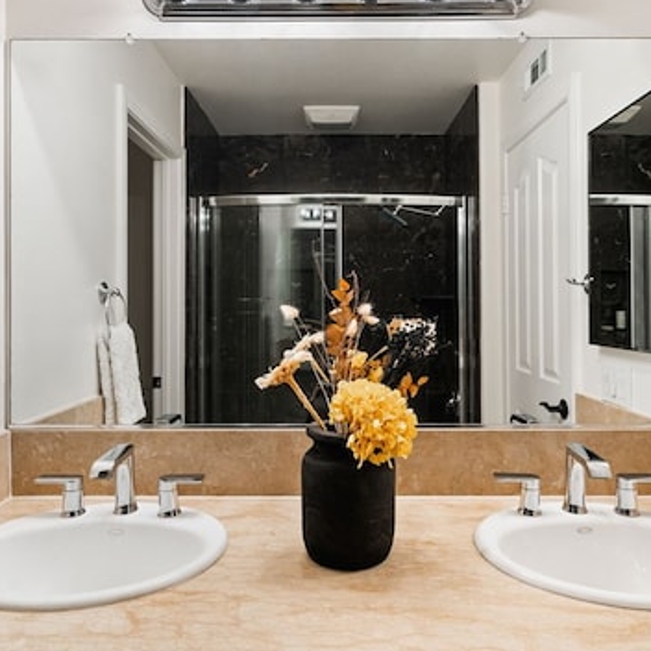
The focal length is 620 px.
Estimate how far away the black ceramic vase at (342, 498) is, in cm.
104.1
